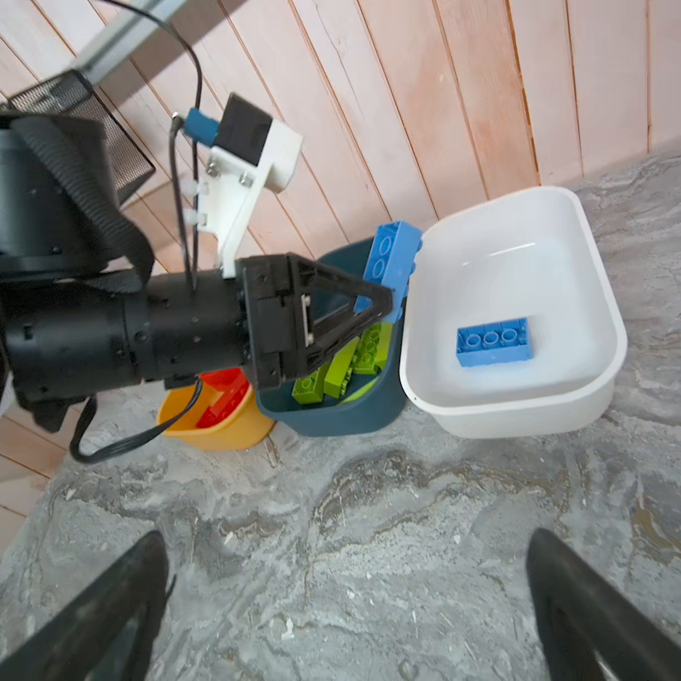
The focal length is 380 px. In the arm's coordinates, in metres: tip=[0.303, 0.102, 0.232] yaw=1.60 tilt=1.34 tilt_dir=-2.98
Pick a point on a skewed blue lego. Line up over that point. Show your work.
Skewed blue lego: at (396, 244)
Where the gripper would land: below the picture
Gap right in the picture ≈ 0.011 m
Gap up in the picture ≈ 0.199 m
Picture right, in the arm's axes = (cos(yaw), sin(yaw)) = (cos(1.60), sin(1.60)) = (-0.029, 1.000)
Picture up, in the arm's axes = (-sin(yaw), cos(yaw)) = (-1.000, -0.029)
Move = gap right · picture right + gap up · picture up = 0.011 · (-0.029, 1.000) + 0.199 · (-1.000, -0.029) = (-0.199, 0.005) m
Goal = tip + move = (0.303, 0.102) + (-0.199, 0.005) = (0.104, 0.107) m
Distance to move = √((-0.199)² + 0.005²) = 0.199 m
Lined up already (within 0.02 m)? 0.199 ≥ 0.02, so no
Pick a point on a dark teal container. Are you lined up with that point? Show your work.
Dark teal container: at (335, 417)
Where the gripper would land: below the picture
Gap right in the picture ≈ -0.110 m
Gap up in the picture ≈ 0.183 m
Picture right, in the arm's axes = (cos(yaw), sin(yaw)) = (cos(1.60), sin(1.60)) = (-0.029, 1.000)
Picture up, in the arm's axes = (-sin(yaw), cos(yaw)) = (-1.000, -0.029)
Move = gap right · picture right + gap up · picture up = -0.110 · (-0.029, 1.000) + 0.183 · (-1.000, -0.029) = (-0.180, -0.115) m
Goal = tip + move = (0.303, 0.102) + (-0.180, -0.115) = (0.123, -0.013) m
Distance to move = √((-0.180)² + (-0.115)²) = 0.214 m
Lined up (within 0.02 m)? 0.214 ≥ 0.02, so no
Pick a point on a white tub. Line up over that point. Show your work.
White tub: at (509, 261)
Where the gripper would land: below the picture
Gap right in the picture ≈ 0.092 m
Gap up in the picture ≈ 0.349 m
Picture right, in the arm's axes = (cos(yaw), sin(yaw)) = (cos(1.60), sin(1.60)) = (-0.029, 1.000)
Picture up, in the arm's axes = (-sin(yaw), cos(yaw)) = (-1.000, -0.029)
Move = gap right · picture right + gap up · picture up = 0.092 · (-0.029, 1.000) + 0.349 · (-1.000, -0.029) = (-0.352, 0.082) m
Goal = tip + move = (0.303, 0.102) + (-0.352, 0.082) = (-0.049, 0.184) m
Distance to move = √((-0.352)² + 0.082²) = 0.361 m
Lined up already (within 0.02 m)? 0.361 ≥ 0.02, so no
